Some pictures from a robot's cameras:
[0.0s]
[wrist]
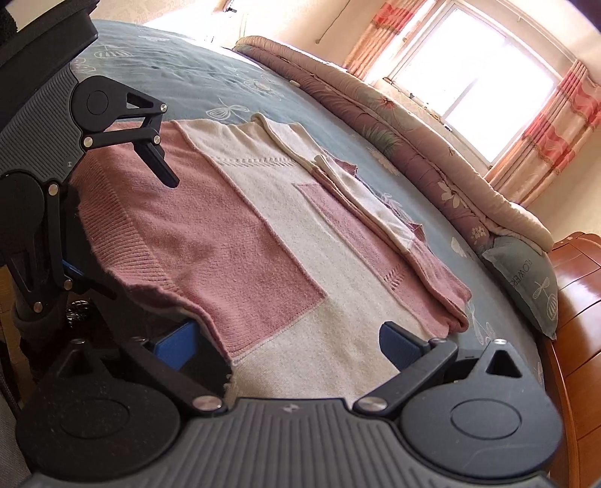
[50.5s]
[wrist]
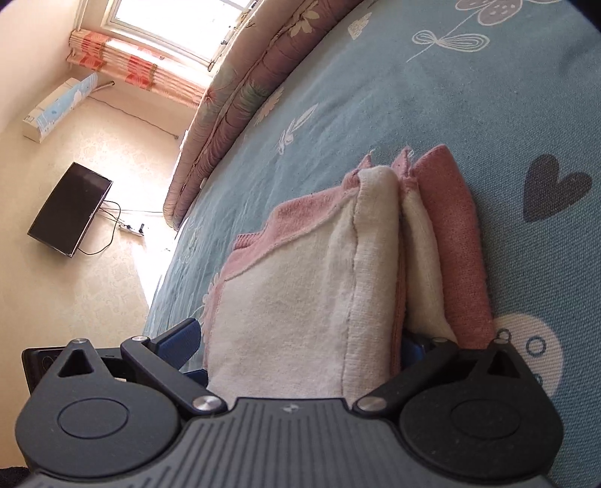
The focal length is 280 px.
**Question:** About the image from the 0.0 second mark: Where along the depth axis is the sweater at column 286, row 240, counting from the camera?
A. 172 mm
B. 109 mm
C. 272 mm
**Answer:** C

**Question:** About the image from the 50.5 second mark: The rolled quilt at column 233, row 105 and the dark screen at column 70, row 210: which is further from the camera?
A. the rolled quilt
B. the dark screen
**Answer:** B

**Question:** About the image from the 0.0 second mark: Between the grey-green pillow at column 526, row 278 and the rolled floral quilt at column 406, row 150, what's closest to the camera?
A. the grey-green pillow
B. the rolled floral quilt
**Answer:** A

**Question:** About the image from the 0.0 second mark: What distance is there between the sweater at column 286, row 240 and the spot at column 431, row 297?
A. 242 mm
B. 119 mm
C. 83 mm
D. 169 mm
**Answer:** A

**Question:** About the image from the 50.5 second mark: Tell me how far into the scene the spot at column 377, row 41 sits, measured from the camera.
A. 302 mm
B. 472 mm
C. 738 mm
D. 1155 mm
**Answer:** A

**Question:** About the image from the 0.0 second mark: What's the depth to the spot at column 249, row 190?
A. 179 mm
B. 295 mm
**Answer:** B

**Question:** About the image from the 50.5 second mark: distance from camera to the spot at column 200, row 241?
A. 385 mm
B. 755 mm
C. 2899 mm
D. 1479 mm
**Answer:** B

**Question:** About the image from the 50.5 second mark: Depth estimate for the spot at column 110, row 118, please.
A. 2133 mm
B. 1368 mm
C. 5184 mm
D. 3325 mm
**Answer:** A

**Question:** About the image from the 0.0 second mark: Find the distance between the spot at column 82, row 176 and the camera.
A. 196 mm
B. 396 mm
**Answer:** A

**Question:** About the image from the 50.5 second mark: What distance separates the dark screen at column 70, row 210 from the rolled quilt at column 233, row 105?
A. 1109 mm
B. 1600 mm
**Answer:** B

